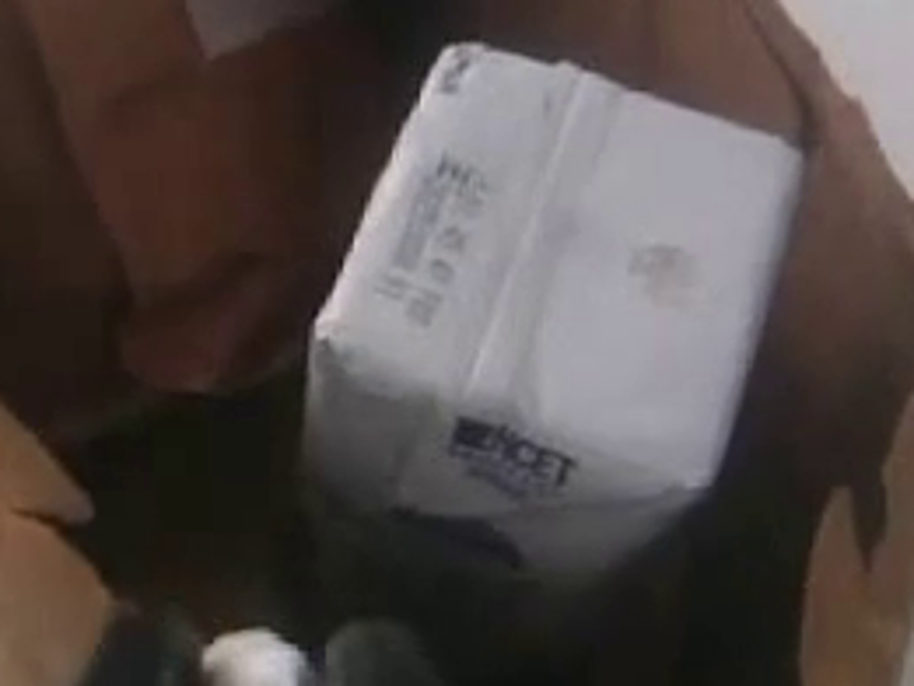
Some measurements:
Exceeds 2cm in width: the small white carton? (yes/no)
Answer: Yes.
At what distance from the camera does the small white carton appear?
Answer: About 18.2cm.
